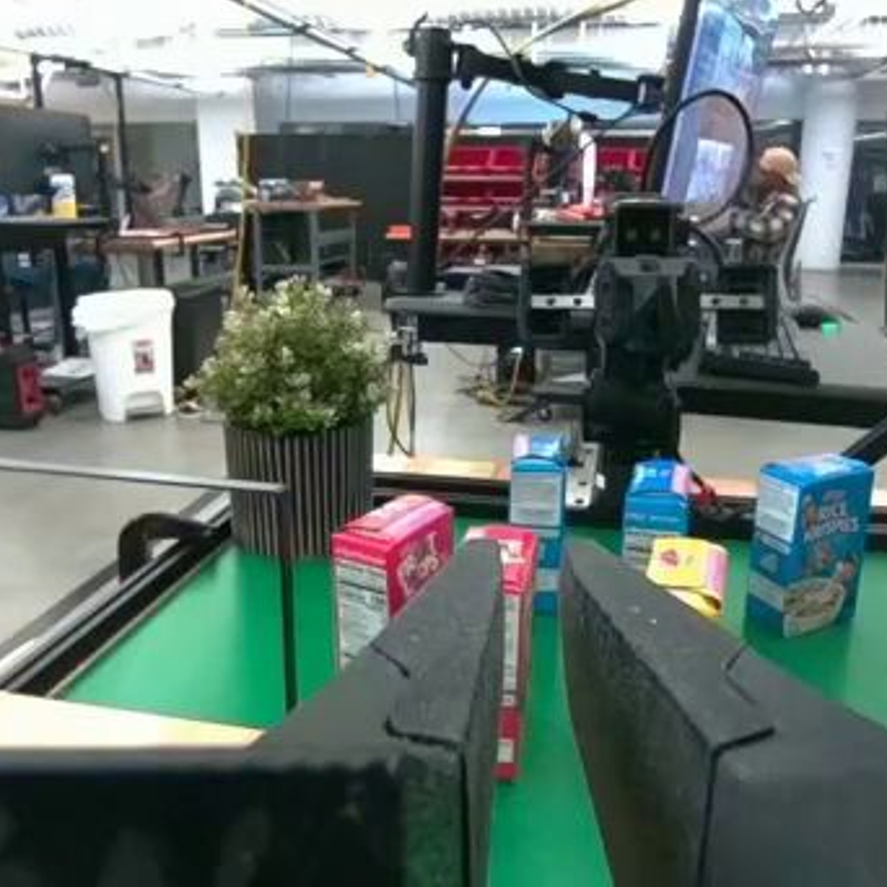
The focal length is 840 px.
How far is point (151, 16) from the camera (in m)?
5.050
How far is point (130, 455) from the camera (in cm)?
365.1
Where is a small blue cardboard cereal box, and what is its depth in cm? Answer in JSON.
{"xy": [815, 488], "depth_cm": 58.1}
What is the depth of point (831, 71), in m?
4.560
